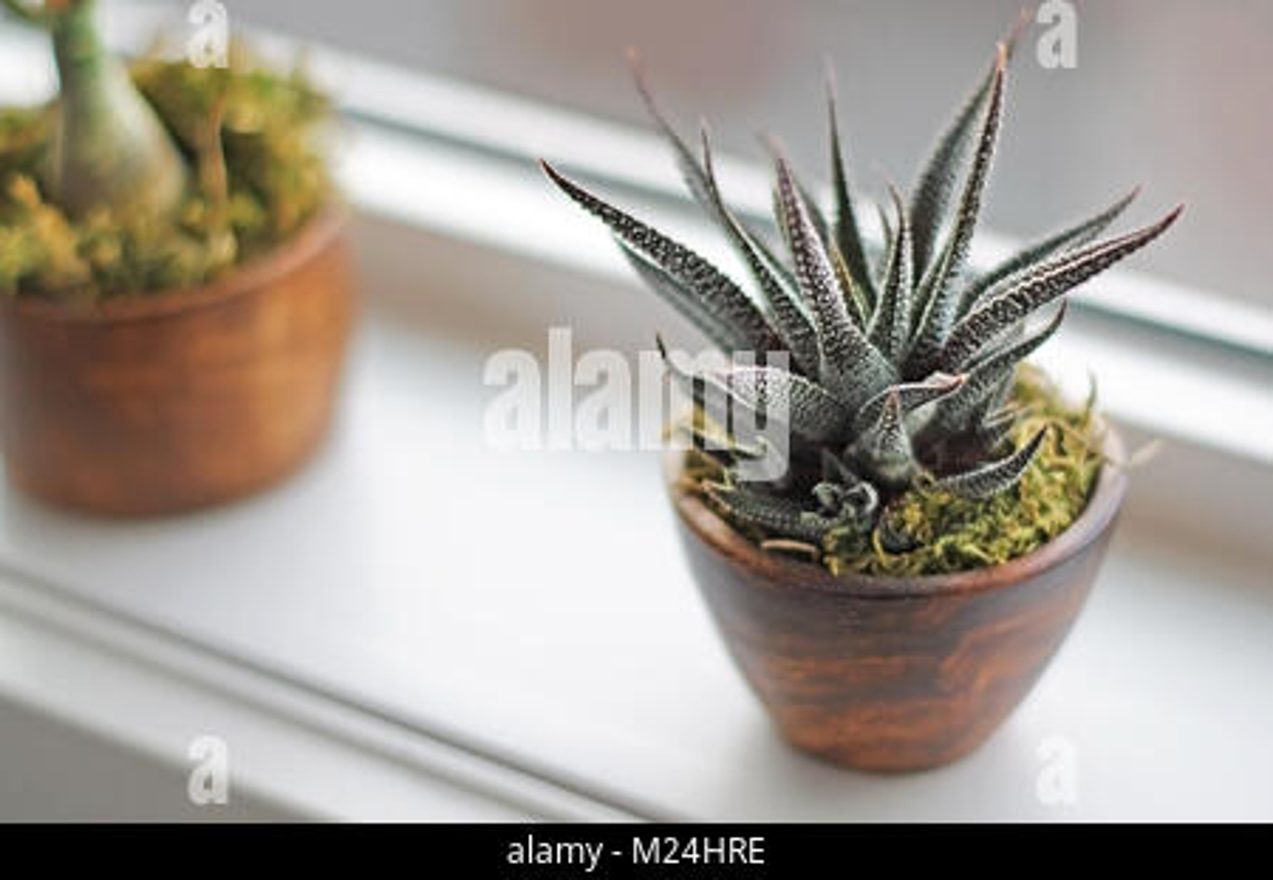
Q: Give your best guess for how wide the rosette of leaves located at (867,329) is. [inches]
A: 4.0
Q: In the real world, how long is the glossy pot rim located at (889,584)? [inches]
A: 3.3
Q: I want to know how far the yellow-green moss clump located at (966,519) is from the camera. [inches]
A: 21.2
